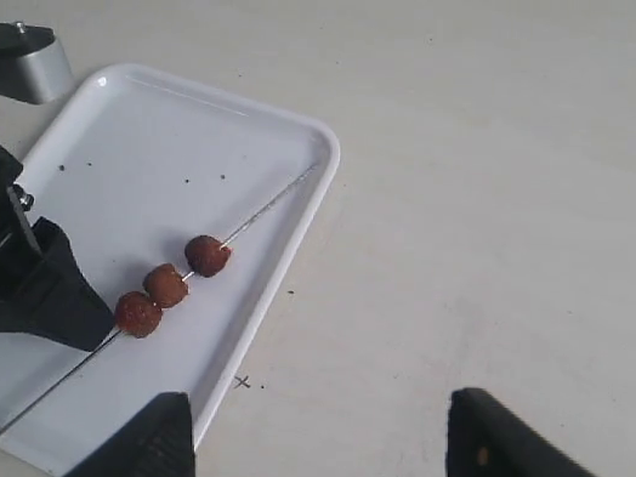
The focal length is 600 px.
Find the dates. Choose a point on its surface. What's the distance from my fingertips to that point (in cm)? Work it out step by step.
Where the fingertips would meet: pixel (321, 436), depth ≈ 12.0 cm
Dates: pixel (166, 285), depth ≈ 34.1 cm
Forward = object depth - fingertip depth = 34.1 - 12.0 = 22.1 cm
Right of the fingertips ≈ -8.5 cm
Down from the fingertips ≈ -2.4 cm
Straight-line distance = √(forward² + right² + down²) = √(22.1² + (-8.5)² + (-2.4)²) = 23.8 cm
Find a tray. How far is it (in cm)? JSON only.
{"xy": [135, 128], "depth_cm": 42.2}
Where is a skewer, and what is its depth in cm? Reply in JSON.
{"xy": [253, 220], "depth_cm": 38.3}
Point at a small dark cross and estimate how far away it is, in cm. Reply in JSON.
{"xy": [244, 381], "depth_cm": 33.6}
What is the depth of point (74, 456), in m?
0.322
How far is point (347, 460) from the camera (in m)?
0.315
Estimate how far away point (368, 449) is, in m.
0.317
